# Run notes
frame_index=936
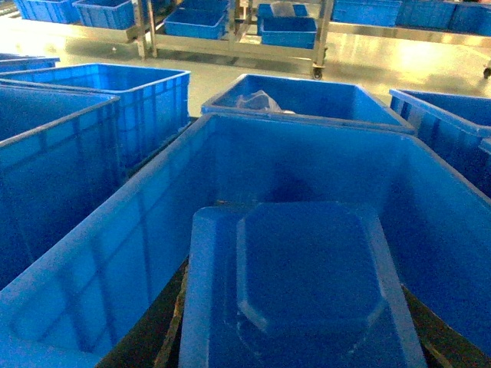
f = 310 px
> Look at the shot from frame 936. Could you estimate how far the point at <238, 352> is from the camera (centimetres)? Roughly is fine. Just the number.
6
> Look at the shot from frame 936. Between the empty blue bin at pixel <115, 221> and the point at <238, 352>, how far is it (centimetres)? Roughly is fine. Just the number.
19
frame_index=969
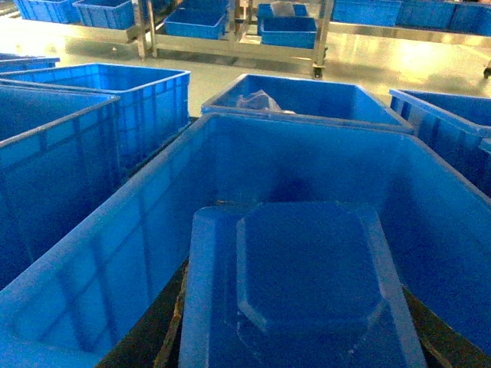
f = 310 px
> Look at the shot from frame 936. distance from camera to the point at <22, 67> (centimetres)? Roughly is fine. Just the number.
85
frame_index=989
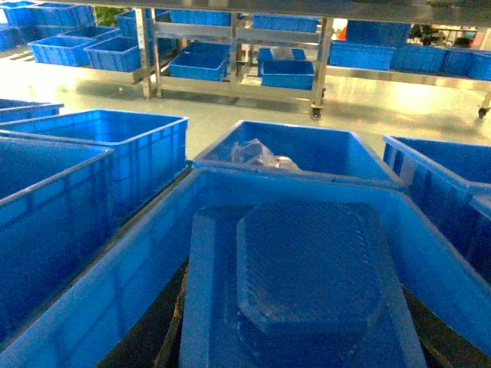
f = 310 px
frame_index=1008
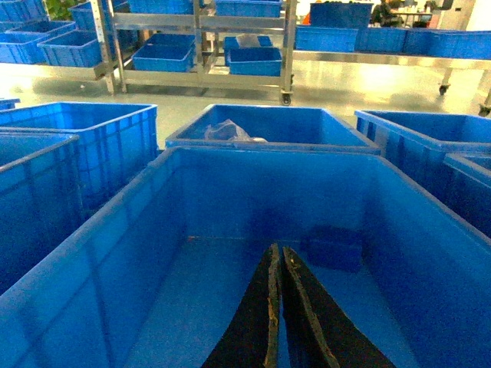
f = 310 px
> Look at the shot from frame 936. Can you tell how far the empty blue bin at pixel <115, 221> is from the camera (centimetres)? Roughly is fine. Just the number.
22
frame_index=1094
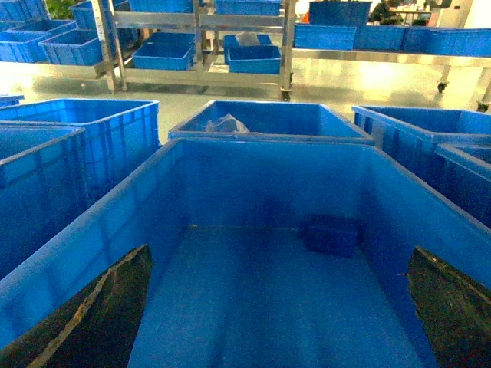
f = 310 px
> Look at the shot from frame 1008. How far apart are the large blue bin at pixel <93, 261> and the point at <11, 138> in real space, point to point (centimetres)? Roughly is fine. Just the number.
43
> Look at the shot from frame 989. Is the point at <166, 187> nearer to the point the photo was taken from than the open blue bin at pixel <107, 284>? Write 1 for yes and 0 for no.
0
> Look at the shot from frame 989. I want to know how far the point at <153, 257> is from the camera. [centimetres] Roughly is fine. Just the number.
32
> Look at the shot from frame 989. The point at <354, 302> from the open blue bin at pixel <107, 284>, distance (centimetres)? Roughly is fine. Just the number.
23
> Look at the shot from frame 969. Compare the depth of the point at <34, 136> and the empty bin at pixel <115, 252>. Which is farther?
point at <34, 136>
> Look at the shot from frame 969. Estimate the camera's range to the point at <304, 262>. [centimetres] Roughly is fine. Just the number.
6
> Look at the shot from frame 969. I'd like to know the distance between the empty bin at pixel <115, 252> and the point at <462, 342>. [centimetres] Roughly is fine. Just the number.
21
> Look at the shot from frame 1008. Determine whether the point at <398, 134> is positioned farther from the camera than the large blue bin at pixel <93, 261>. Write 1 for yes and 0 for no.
1
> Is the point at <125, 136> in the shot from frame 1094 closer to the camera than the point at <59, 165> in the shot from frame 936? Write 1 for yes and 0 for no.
0
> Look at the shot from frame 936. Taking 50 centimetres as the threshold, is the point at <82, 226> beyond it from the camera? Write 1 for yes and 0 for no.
0
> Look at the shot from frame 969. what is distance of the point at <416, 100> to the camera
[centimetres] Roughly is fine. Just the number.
69
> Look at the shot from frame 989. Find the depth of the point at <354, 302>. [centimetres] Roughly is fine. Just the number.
6
